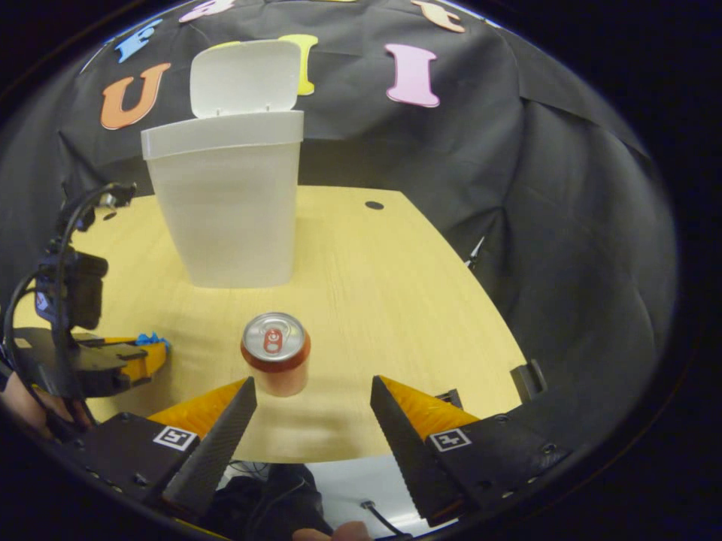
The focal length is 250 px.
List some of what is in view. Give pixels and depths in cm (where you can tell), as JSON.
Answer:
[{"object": "bin", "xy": [228, 203], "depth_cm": 24.6}, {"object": "pop can", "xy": [276, 362], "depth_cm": 16.9}, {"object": "table", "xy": [359, 300], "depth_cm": 37.9}, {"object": "blue paper", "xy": [152, 340]}]

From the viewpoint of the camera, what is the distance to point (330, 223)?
54.8 cm

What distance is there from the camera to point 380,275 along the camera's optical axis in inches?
17.16

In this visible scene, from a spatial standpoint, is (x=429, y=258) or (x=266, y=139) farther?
(x=429, y=258)

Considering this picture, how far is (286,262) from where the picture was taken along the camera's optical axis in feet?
1.151

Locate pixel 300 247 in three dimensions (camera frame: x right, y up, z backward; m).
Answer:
(-0.118, 0.052, -0.460)

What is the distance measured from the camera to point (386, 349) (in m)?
0.316

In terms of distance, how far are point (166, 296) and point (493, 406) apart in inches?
21.90

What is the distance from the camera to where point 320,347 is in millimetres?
299

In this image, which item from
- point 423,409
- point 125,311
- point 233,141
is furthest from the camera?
point 125,311

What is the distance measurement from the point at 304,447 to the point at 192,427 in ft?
0.622

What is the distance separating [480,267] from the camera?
3.144 ft

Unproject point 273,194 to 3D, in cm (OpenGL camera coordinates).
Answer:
(-10.1, 10.6, -26.0)

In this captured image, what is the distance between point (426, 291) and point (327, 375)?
0.243m

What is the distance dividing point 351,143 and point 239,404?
74.2 centimetres

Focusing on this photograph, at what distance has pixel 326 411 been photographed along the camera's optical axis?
231mm

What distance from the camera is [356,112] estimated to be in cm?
55.1

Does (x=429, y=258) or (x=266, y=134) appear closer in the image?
(x=266, y=134)
